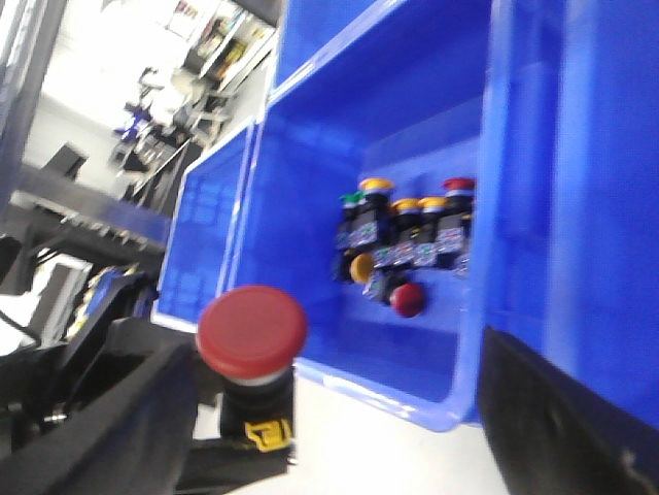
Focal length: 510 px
Input: Across, is the red button @ [252, 329] bigger than 6 centimeters? Write 1 for yes and 0 for no.
Output: 0
Input: what depth is the red button @ [252, 329] at
(in cm) Round it.
Output: ~17 centimeters
Input: the depth at the yellow cap @ [362, 263]? (in cm) Round it.
Output: ~63 centimeters
